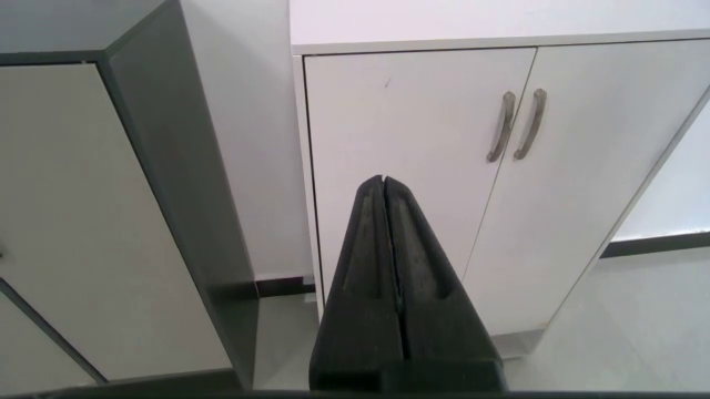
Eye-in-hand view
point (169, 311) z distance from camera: 57.7 centimetres
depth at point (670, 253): 111.6 centimetres
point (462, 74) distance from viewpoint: 37.2 centimetres
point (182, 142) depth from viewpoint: 49.8 centimetres
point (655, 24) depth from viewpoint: 38.8 centimetres
